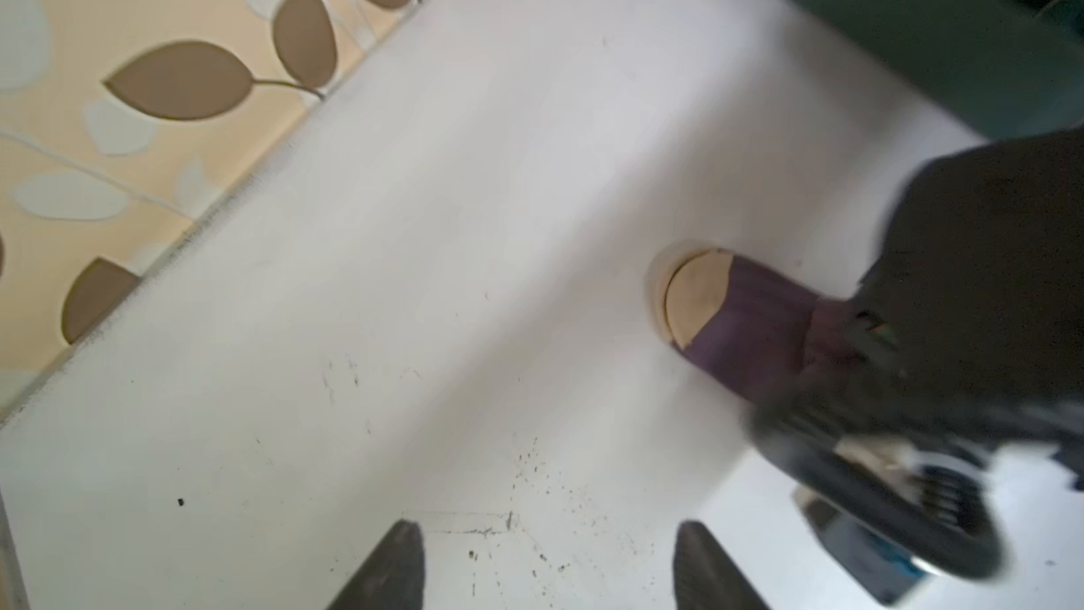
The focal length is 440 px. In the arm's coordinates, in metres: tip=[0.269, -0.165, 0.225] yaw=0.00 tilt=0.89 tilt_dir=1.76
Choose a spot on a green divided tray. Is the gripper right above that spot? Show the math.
Green divided tray: pixel (1025, 34)
Going straight down, the gripper lands at: (619, 511)
Error right in the picture ≈ 0.257 m
Error up in the picture ≈ 0.240 m
Picture right, in the arm's axes = (cos(yaw), sin(yaw)) = (cos(0.00), sin(0.00)) = (1.000, 0.000)
Picture up, in the arm's axes = (-sin(yaw), cos(yaw)) = (0.000, 1.000)
Move = error right · picture right + error up · picture up = 0.257 · (1.000, 0.000) + 0.240 · (0.000, 1.000) = (0.257, 0.240) m
Goal = tip + move = (0.269, -0.165) + (0.257, 0.240) = (0.526, 0.075) m
Length of the move = √(0.257² + 0.240²) = 0.352 m
Lined up (within 0.02 m)? 0.352 ≥ 0.02, so no
